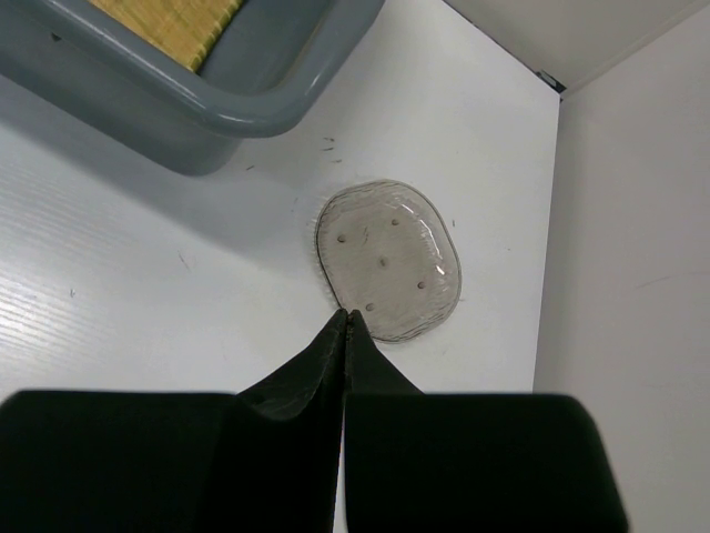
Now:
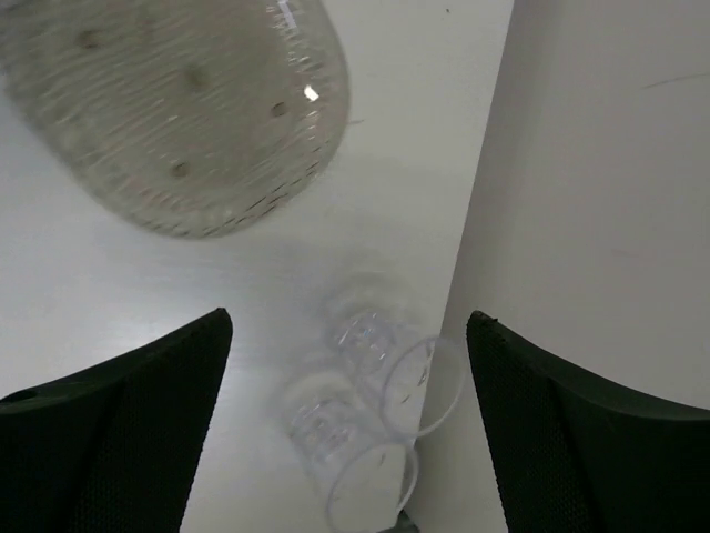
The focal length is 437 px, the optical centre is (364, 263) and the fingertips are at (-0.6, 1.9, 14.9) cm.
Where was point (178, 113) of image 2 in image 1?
[372, 278]
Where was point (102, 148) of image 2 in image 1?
[337, 288]
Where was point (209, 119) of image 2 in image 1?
[386, 283]
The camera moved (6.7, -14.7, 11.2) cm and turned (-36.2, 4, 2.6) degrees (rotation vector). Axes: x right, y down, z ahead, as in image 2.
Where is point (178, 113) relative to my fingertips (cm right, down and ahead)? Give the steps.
In image 1: (372, 278)
Lens distortion: small
Without the rotation = (372, 278) rotated by (36.2, -4, -2.6) degrees = (332, -34)
Shift in x = 332 − 178 = 154 px
Pixels from centre = 332 − 364 = -32 px
Depth = (focal length × move right − pixels from centre × move ahead) ÷ shift = (437 × 6.7 − (-32) × 11.2) ÷ 154 = (2927.9 − (-358.4)) ÷ 154 = 3286.3 ÷ 154 = 21.3 cm
Right of the camera = (x − centre x) × depth ÷ focal length = (178 − 364) × 21.3 ÷ 437 = -9.1 cm
Down from the camera = (y − centre y) × depth ÷ focal length = (113 − 263) × 21.3 ÷ 437 = -7.3 cm
Offset = (right, down, depth) − fingertips = (-9.1, -7.3, 21.3) − (-0.6, 1.9, 14.9) = (-8.5, -9.2, 6.4) cm
Between the fingers? no
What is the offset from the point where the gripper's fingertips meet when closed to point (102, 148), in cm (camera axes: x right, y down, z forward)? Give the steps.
In image 1: (337, 288)
Lens distortion: small
Without the rotation = (337, 288) rotated by (36.2, -4, -2.6) degrees = (291, -19)
Shift in x = 291 − 102 = 189 px
Pixels from centre = 291 − 364 = -73 px
Depth = (focal length × move right − pixels from centre × move ahead) ÷ shift = (437 × 6.7 − (-73) × 11.2) ÷ 189 = (2927.9 − (-817.6)) ÷ 189 = 3745.5 ÷ 189 = 19.8 cm
Right of the camera ≈ -12.0 cm
Down from the camera ≈ -5.3 cm
Offset = (right, down, depth) − fingertips = (-12.0, -5.3, 19.8) − (-0.6, 1.9, 14.9) = (-11.4, -7.2, 4.9) cm
Between the fingers? no
